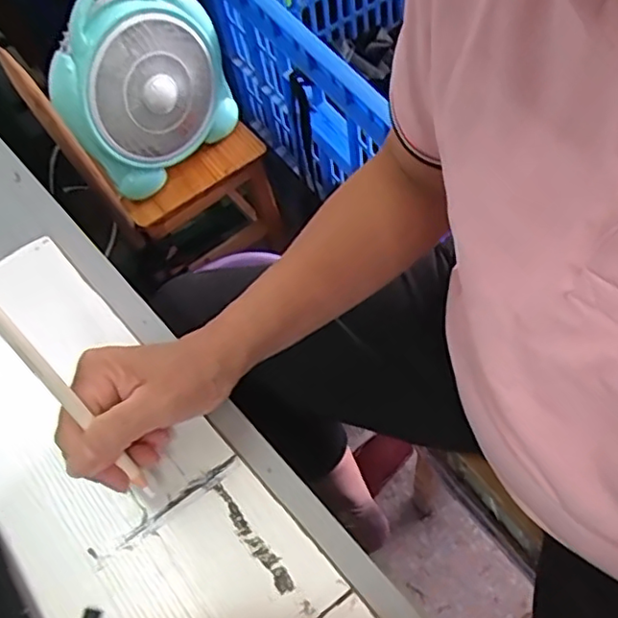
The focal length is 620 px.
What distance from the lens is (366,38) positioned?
4.162ft

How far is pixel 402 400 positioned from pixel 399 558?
0.58 m

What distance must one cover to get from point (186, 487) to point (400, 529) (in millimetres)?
764

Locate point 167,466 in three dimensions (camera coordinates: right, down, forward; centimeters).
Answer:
(-9.1, 10.3, 40.5)

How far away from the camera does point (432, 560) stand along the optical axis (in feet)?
3.35

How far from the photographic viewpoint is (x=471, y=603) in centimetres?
99.4

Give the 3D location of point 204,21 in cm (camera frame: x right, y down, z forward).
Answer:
(-13.2, -37.0, 85.6)

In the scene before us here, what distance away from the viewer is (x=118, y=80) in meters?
0.84

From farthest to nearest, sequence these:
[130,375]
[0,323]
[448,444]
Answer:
[448,444] → [130,375] → [0,323]

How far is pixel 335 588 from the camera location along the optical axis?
1.179 ft

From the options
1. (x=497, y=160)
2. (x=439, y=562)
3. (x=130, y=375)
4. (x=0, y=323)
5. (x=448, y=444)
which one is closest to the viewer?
(x=497, y=160)

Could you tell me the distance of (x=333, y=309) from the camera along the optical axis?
0.45 meters

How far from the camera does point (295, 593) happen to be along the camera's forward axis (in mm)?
362

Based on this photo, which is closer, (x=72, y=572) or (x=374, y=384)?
(x=72, y=572)

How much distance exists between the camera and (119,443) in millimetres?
349

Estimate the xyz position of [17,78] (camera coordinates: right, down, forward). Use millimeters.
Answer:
(-305, -241, 709)

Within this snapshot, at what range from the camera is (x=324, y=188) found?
111.3 cm

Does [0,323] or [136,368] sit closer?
[0,323]

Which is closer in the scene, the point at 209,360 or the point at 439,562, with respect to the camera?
the point at 209,360

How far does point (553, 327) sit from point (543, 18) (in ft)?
0.42

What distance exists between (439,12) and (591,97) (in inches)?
3.38

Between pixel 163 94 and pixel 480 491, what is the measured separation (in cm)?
63.9

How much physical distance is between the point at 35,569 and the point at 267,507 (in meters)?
0.14
